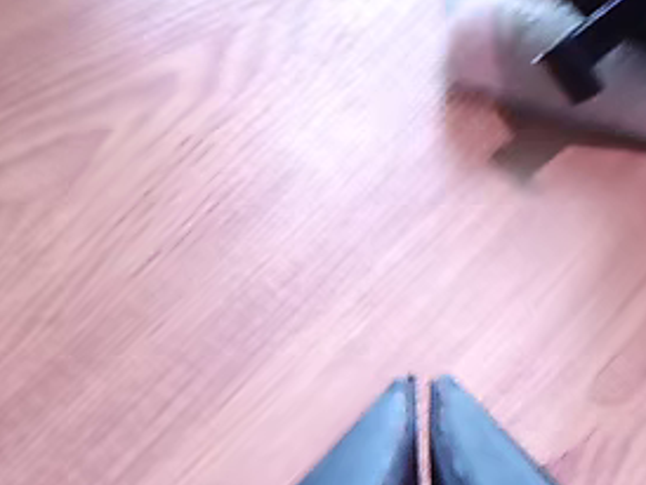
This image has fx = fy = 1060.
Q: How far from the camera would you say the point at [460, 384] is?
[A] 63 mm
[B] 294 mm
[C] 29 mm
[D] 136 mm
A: B
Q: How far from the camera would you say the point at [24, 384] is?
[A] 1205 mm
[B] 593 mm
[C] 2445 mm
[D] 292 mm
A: D
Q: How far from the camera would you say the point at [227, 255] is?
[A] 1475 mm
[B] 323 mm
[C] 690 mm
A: B
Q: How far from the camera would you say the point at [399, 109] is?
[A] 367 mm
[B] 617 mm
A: A
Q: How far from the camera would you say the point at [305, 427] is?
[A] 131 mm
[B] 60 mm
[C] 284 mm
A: C
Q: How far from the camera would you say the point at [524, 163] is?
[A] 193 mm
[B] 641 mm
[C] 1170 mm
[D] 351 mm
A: D
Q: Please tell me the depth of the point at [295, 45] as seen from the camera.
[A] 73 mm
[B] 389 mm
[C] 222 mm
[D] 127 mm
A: B
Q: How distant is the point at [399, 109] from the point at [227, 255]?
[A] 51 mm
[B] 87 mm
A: B
